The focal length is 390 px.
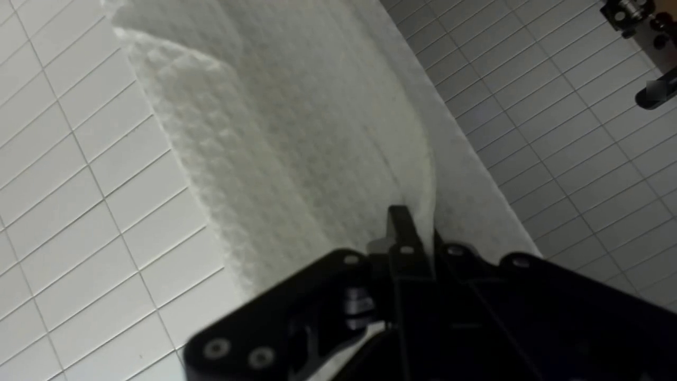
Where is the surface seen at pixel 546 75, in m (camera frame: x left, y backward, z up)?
(-0.765, -1.431, 0.423)

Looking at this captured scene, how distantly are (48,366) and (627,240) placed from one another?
1.649 meters

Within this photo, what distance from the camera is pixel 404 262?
0.119m

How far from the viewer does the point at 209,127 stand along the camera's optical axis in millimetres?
203

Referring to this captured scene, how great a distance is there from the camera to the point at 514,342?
81 millimetres

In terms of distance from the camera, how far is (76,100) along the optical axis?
72.0cm

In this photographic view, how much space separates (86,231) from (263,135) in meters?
0.668

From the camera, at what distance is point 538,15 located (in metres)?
1.454

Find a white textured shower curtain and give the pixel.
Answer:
(317, 132)

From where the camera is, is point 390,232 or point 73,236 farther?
point 73,236

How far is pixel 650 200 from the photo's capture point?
131.4cm

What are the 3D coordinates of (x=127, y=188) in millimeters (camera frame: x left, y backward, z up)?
(377, -692, 4)

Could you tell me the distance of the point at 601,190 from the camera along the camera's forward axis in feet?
4.446

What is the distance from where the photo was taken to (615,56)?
1381mm

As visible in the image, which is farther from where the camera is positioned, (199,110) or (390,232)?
(199,110)

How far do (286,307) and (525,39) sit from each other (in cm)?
164.8

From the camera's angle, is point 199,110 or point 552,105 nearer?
point 199,110

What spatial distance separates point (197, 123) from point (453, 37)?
1528mm
